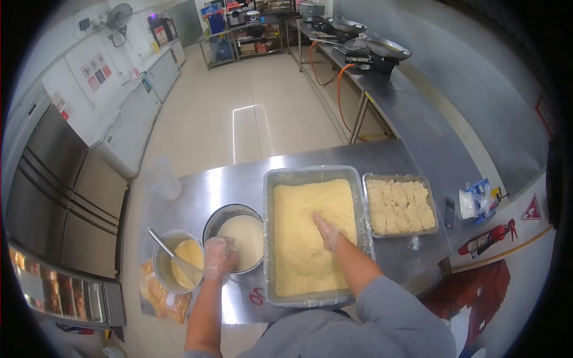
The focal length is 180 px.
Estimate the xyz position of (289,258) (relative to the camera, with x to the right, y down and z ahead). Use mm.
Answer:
(29, 255, 577)

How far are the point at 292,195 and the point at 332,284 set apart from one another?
0.367m

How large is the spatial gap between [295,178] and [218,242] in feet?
1.145

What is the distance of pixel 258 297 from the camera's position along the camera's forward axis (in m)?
0.569

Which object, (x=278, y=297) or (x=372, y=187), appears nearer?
(x=278, y=297)

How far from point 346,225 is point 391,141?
61.5 centimetres

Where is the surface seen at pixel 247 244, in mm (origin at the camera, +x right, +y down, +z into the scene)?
(-130, 242, 675)

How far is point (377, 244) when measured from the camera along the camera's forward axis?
2.013ft

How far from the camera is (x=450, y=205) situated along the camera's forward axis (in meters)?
0.658

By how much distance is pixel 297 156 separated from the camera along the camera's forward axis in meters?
1.052

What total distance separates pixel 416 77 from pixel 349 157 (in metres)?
1.121

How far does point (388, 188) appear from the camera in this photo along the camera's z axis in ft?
2.368

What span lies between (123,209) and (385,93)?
125.35 inches

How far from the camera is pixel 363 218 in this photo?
0.555 metres

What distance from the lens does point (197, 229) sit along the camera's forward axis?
2.490 feet

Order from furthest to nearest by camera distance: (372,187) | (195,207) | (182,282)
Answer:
(195,207) → (372,187) → (182,282)

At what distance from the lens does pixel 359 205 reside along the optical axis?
59.2cm

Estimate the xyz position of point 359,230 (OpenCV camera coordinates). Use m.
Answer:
(0.269, 0.163, 0.572)

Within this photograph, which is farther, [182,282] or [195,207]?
[195,207]

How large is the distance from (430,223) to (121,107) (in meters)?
3.503

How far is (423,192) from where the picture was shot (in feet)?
2.270

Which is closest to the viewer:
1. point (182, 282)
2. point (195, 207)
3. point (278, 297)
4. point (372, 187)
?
point (278, 297)

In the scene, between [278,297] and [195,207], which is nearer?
[278,297]
